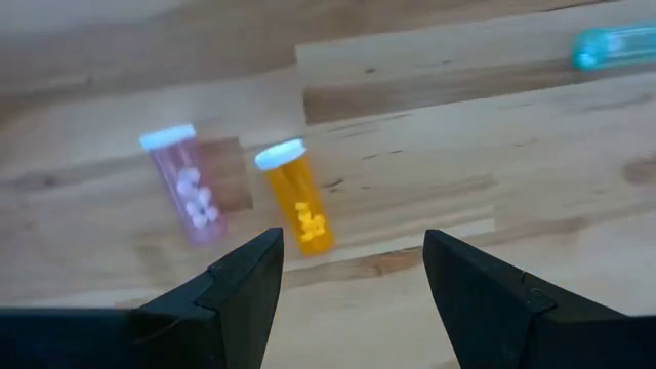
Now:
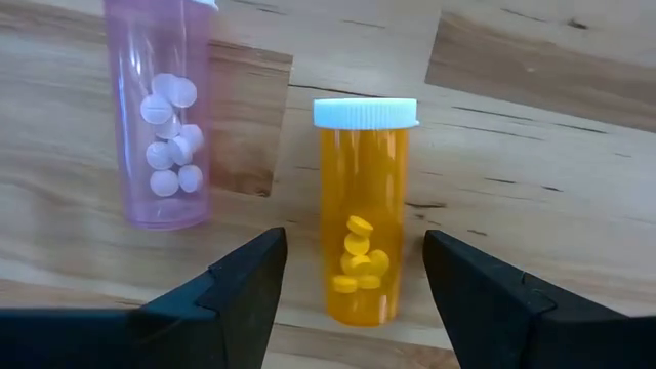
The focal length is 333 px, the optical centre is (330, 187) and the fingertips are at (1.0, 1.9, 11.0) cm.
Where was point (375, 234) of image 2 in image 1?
[311, 207]
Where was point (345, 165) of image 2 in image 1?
[281, 181]
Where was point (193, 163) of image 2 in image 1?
[210, 206]
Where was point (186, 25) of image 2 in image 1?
[183, 146]
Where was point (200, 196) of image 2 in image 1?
[219, 220]
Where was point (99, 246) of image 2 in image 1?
[177, 265]
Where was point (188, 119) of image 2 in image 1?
[201, 185]
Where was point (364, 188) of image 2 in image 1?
[294, 188]
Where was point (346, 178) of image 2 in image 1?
[284, 187]
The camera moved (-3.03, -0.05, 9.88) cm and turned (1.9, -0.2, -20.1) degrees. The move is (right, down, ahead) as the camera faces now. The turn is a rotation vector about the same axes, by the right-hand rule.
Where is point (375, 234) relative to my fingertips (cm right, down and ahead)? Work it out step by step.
In image 1: (311, 207)
Lens distortion: small
Without the rotation = (311, 207) rotated by (-1.9, 0.2, 20.1) degrees = (304, 210)
Disparity in x = 304 - 375 = -71 px
Pixels from centre = 304 - 330 = -26 px
Depth = (focal length * move right - pixels from centre * move ahead) / disparity = (333 * (-3.03) - (-26) * 9.88) / (-71) = (-1008.99 - (-256.88)) / (-71) = -752.11 / (-71) = 10.6 cm
Right of the camera = (x - centre x) * depth / focal length = (375 - 330) * 10.6 / 333 = 1.4 cm
Down from the camera = (y - centre y) * depth / focal length = (234 - 187) * 10.6 / 333 = 1.5 cm
Offset = (right, down, depth) - fingertips = (1.4, 1.5, 10.6) - (1.0, 1.9, 11.0) = (0.4, -0.4, -0.4) cm
Between the fingers? yes
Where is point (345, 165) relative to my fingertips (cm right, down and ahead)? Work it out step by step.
In image 1: (281, 181)
Lens distortion: small
Without the rotation = (281, 181) rotated by (-1.9, 0.2, 20.1) degrees = (285, 176)
Disparity in x = 285 - 345 = -60 px
Pixels from centre = 285 - 330 = -45 px
Depth = (focal length * move right - pixels from centre * move ahead) / disparity = (333 * (-3.03) - (-45) * 9.88) / (-60) = (-1008.99 - (-444.6)) / (-60) = -564.39 / (-60) = 9.4 cm
Right of the camera = (x - centre x) * depth / focal length = (345 - 330) * 9.4 / 333 = 0.4 cm
Down from the camera = (y - centre y) * depth / focal length = (165 - 187) * 9.4 / 333 = -0.6 cm
Offset = (right, down, depth) - fingertips = (0.4, -0.6, 9.4) - (1.0, 1.9, 11.0) = (-0.6, -2.5, -1.6) cm
Between the fingers? no
